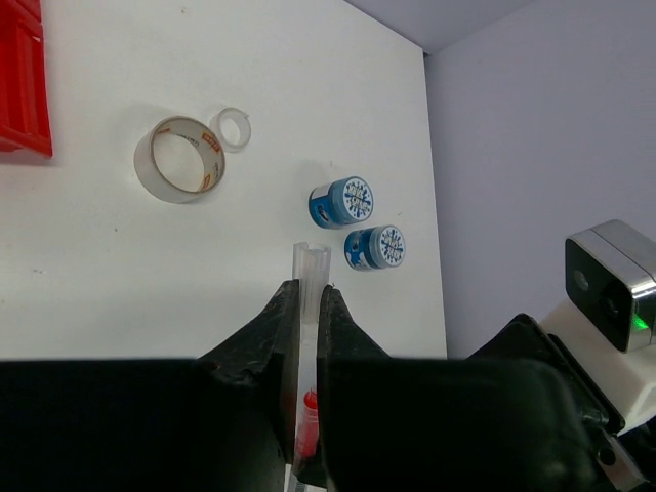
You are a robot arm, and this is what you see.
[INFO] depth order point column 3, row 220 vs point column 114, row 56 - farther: point column 114, row 56
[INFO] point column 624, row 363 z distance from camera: 16 centimetres
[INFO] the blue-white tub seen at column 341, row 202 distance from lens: 54 centimetres
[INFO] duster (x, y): not found
